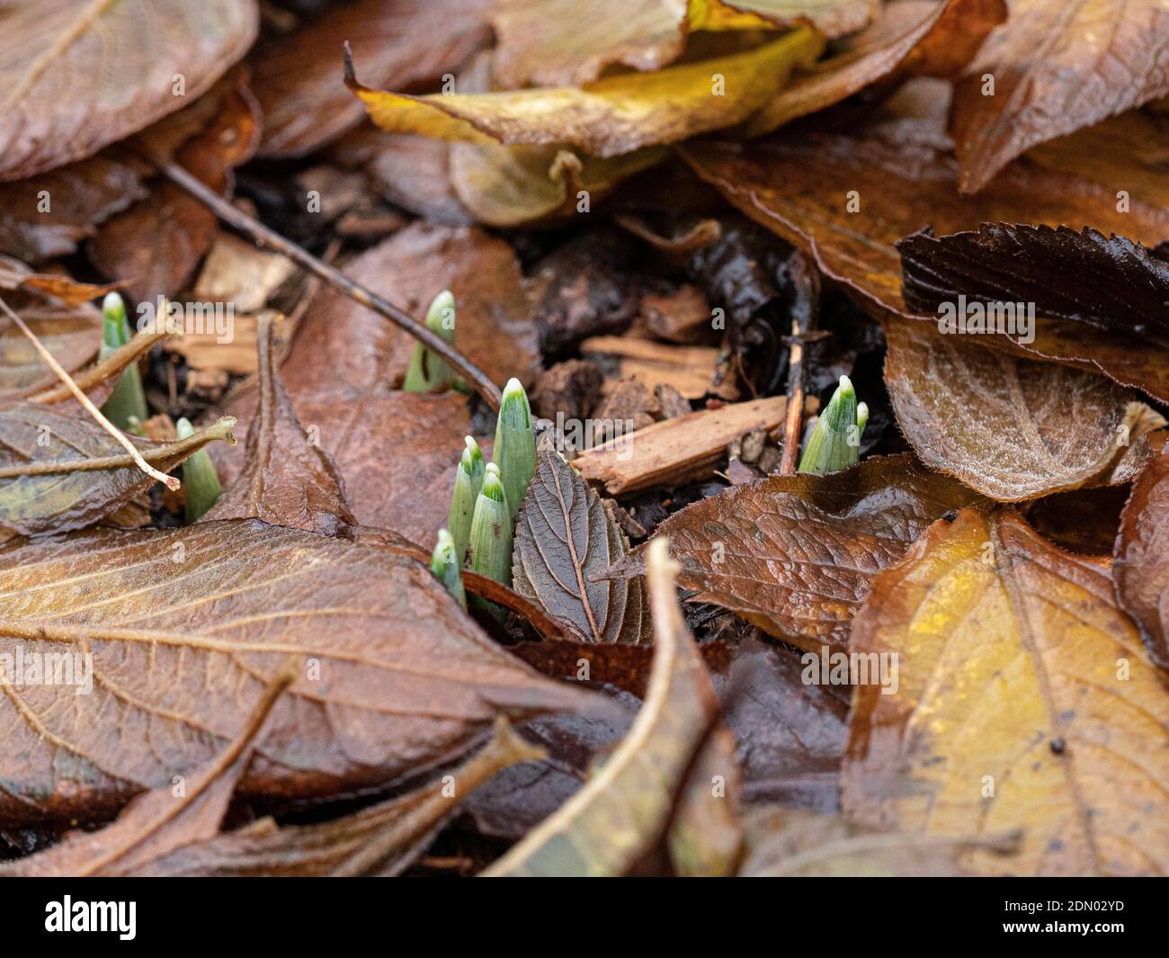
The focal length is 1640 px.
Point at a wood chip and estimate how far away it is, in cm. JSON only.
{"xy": [676, 447], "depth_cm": 29.8}
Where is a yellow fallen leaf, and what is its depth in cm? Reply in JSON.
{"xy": [601, 104], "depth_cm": 31.6}
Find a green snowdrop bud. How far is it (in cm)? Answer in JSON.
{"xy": [514, 443], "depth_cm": 27.0}
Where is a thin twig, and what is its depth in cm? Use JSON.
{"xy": [330, 276], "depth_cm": 32.3}
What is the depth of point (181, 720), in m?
0.23
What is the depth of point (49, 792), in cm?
23.6
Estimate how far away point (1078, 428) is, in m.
0.28
